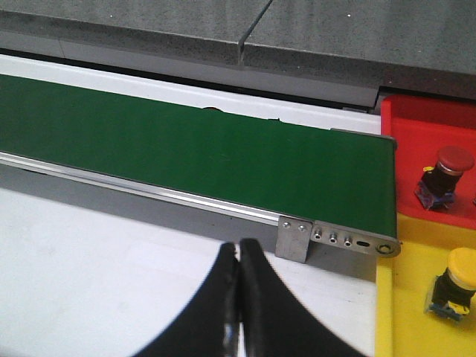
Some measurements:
Input: Give the lateral move that would center the gripper on the red button near (455,158). I need it in cm.
Output: right: 23.4 cm
Input: In image terms, is the yellow tray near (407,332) left of the end effector? Yes or no?
Output: no
Input: Do I correct left or right to get aligned with the yellow button near (462,258)?
Output: right
Input: how far do I still have to push forward to be even with the yellow button near (462,258)
I need it in cm.
Output: approximately 17.0 cm
